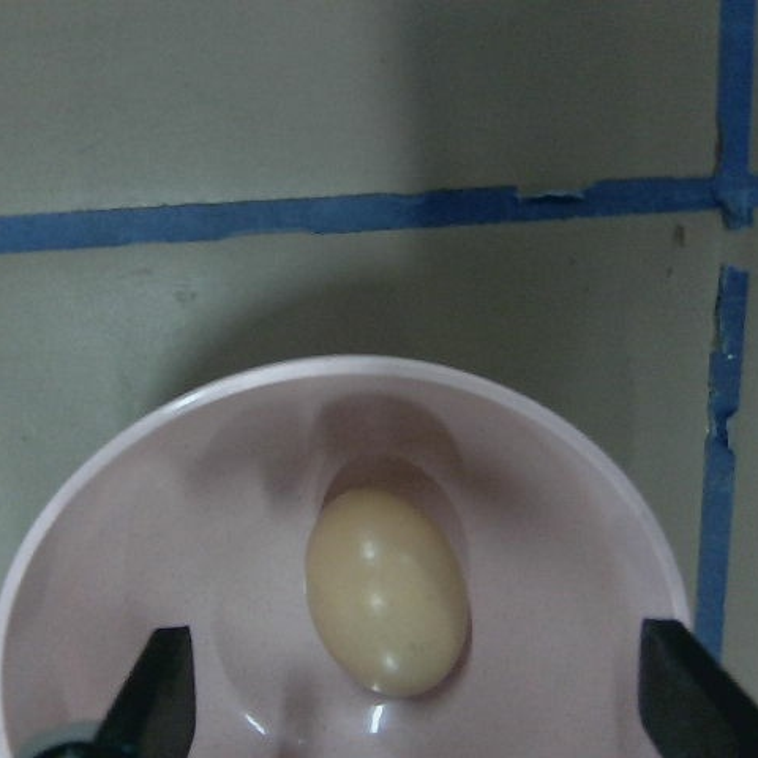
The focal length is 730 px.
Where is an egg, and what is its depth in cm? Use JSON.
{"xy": [386, 585], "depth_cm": 19.0}
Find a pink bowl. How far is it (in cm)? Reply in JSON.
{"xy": [182, 525], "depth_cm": 20.3}
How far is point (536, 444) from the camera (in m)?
0.18
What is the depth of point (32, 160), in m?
0.19
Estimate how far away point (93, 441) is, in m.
0.21
